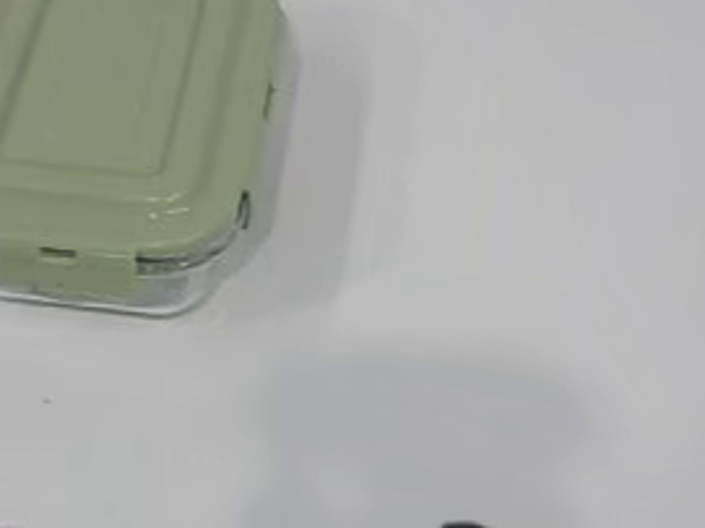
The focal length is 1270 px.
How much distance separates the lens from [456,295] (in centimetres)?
43.7

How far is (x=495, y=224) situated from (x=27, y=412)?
17.5 centimetres

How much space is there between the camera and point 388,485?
0.389 meters

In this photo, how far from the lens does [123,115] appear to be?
0.396 metres

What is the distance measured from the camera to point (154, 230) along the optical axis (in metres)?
0.373

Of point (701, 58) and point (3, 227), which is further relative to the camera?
point (701, 58)

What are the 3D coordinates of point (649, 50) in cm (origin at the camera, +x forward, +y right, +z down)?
(51.7, 11.4, -8.2)

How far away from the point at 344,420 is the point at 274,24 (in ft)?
0.438

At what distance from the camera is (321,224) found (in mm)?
453

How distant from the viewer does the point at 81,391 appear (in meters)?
0.402

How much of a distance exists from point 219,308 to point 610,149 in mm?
159

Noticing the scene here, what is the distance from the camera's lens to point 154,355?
0.413m

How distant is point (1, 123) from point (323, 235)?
11.9 centimetres

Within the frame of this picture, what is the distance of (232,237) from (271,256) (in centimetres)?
5.4

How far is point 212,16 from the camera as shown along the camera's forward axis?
0.425m

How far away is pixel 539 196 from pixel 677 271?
5.4cm

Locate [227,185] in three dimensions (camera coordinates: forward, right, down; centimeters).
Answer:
(38.5, -3.8, -2.4)

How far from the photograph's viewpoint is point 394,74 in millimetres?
502

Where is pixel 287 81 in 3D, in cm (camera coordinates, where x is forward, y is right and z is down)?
(49.6, -2.5, -7.0)
